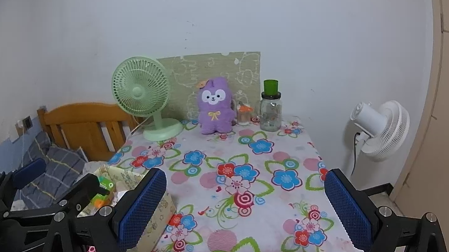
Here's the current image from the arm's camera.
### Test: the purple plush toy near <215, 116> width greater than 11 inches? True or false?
false

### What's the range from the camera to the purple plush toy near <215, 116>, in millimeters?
709 millimeters

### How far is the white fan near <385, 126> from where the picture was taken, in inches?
26.1 inches

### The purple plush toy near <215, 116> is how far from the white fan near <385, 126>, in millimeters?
717 millimeters

